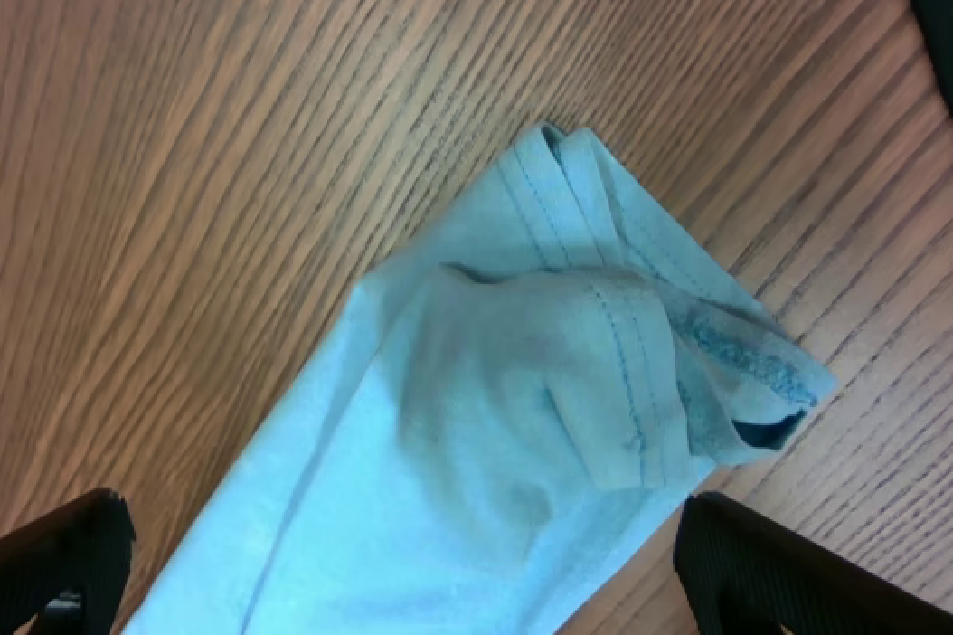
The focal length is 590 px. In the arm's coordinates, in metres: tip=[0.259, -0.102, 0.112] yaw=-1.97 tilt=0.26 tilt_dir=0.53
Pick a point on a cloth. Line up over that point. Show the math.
Cloth: at (550, 366)
Going straight down, the gripper lands at: (461, 355)
Gap right in the image ~ 0.025 m
Gap up in the image ~ 0.001 m
Image right, in the arm's axes = (cos(yaw), sin(yaw)) = (cos(-1.97), sin(-1.97)) = (-0.389, -0.921)
Image up, in the arm's axes = (-sin(yaw), cos(yaw)) = (0.921, -0.389)
Move = gap right * image right + gap up * image up = 0.025 * (-0.389, -0.921) + 0.001 * (0.921, -0.389) = (-0.009, -0.023) m
Target = tip + move = (0.259, -0.102) + (-0.009, -0.023) = (0.250, -0.125) m
Length of the move = sqrt((-0.009)**2 + (-0.023)**2) = 0.025 m
Already lined up (within 0.02 m)? 0.025 >= 0.02, so no
